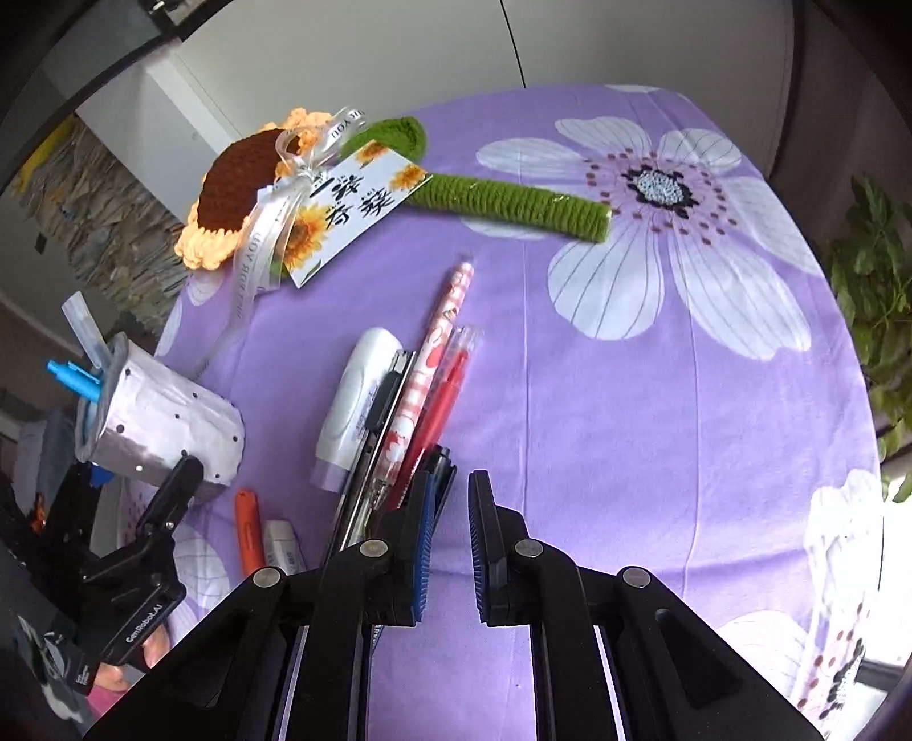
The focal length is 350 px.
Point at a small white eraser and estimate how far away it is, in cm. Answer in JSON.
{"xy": [283, 548], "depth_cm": 14.5}
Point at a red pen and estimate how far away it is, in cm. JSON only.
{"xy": [445, 399], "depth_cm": 15.2}
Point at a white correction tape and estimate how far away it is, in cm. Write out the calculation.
Position in the image: (354, 399)
Edges: (321, 488), (384, 329)
Size in pixels = √((384 - 321)² + (488 - 329)²) = 171 px
Actual size ≈ 7.8 cm
Depth = focal length · actual size / size in pixels = 350 · 7.8 / 171 = 16.0 cm
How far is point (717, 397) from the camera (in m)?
0.124
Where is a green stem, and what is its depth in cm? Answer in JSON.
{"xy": [513, 200], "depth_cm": 17.4}
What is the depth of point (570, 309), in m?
0.161
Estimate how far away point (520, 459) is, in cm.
14.2
